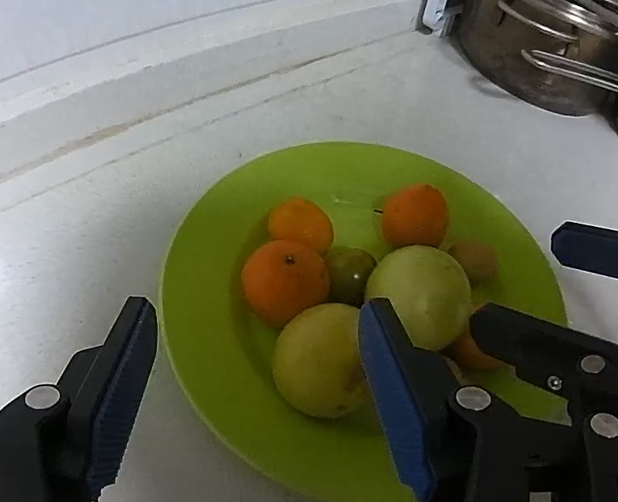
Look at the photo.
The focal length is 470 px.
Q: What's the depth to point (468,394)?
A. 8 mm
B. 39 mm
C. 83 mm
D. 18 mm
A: C
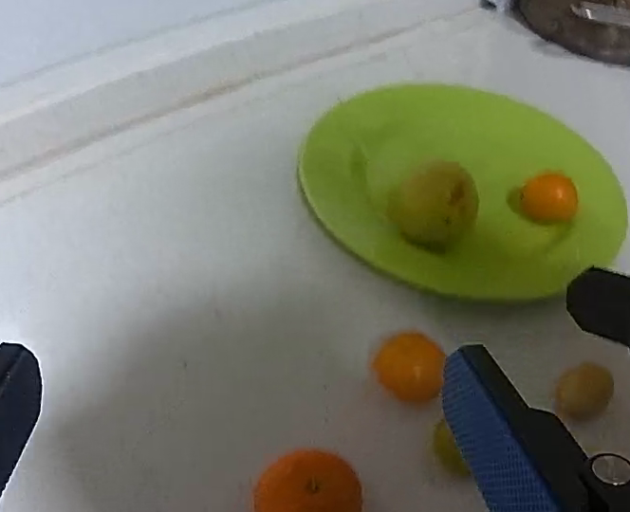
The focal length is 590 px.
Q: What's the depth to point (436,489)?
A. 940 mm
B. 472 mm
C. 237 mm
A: C
